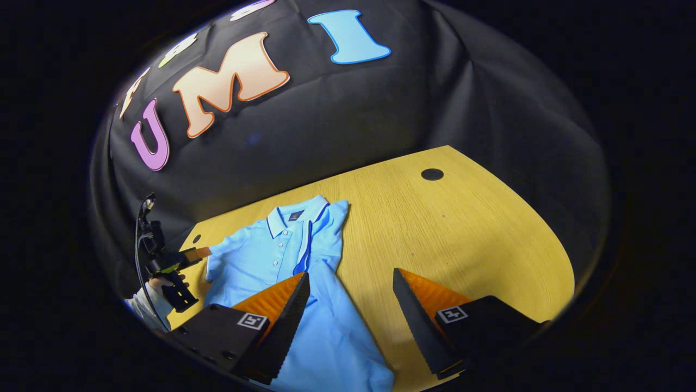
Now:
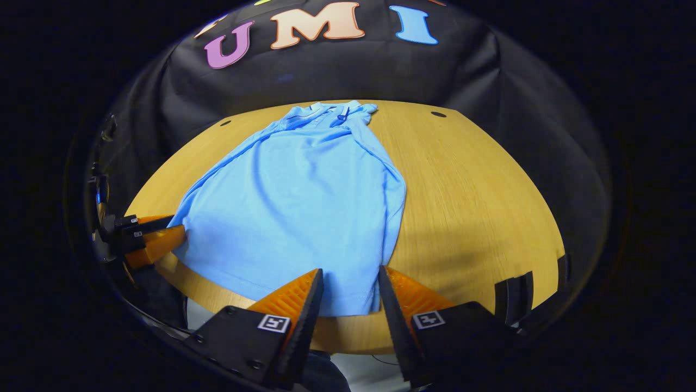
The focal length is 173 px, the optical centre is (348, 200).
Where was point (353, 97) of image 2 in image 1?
[318, 178]
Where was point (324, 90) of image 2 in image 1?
[277, 177]
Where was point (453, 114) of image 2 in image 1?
[452, 158]
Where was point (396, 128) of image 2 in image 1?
[384, 257]
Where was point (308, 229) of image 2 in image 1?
out of view
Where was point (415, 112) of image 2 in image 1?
[404, 187]
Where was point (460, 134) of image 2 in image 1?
[479, 220]
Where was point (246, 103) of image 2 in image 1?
[206, 209]
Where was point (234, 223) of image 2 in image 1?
out of view
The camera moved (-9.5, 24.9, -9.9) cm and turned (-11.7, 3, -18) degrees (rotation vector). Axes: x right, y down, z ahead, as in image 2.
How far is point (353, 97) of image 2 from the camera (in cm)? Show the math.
Match in image 1: (318, 178)
Lens distortion: too large to triangulate
Depth ≈ 57.8 cm
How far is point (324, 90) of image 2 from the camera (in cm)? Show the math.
Match in image 1: (277, 177)
Lens distortion: too large to triangulate
Depth ≈ 55.0 cm
